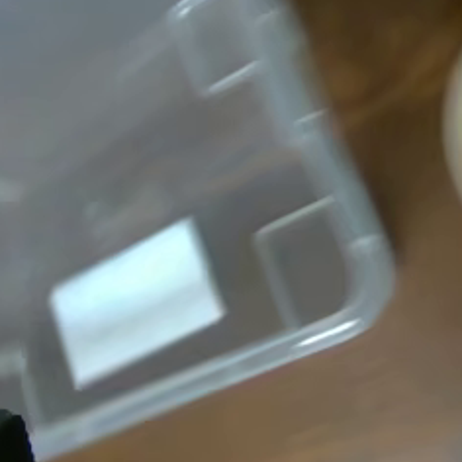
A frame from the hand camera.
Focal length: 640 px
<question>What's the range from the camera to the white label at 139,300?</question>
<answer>0.430 meters</answer>
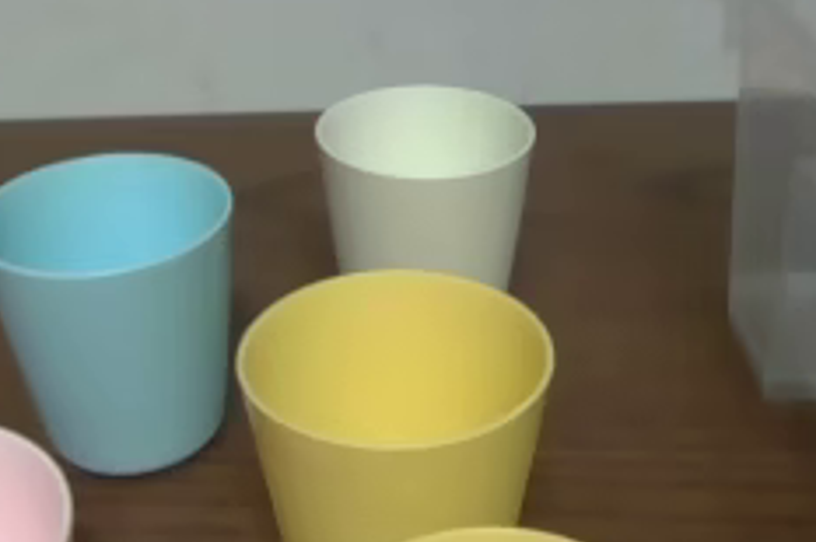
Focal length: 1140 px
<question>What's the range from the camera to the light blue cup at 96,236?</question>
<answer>0.363 meters</answer>
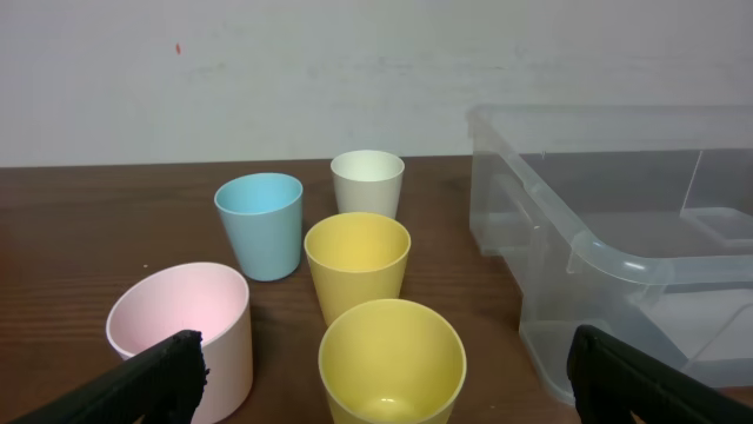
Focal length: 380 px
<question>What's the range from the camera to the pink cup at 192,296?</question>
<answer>0.258 meters</answer>
